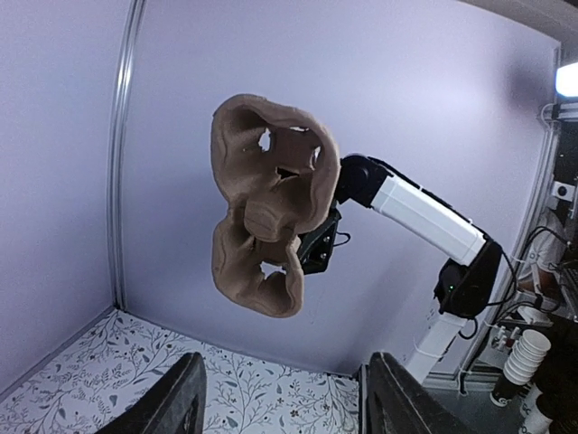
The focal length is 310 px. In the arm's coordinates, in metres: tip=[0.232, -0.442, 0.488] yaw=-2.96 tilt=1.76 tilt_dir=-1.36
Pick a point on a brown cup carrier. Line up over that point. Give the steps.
Brown cup carrier: pixel (277, 189)
Where the gripper would land: below the image
Error right in the image ≈ -0.012 m
Error up in the image ≈ 0.176 m
Image right, in the arm's axes = (cos(yaw), sin(yaw)) = (cos(-2.96), sin(-2.96)) = (-0.984, -0.181)
Image up, in the arm's axes = (-sin(yaw), cos(yaw)) = (0.181, -0.984)
Move = error right × image right + error up × image up = -0.012 × (-0.984, -0.181) + 0.176 × (0.181, -0.984) = (0.044, -0.171) m
Goal = tip + move = (0.232, -0.442) + (0.044, -0.171) = (0.276, -0.613) m
Distance to move = √(0.044² + (-0.171)²) = 0.177 m
Lined up already (within 0.02 m)? 0.177 ≥ 0.02, so no
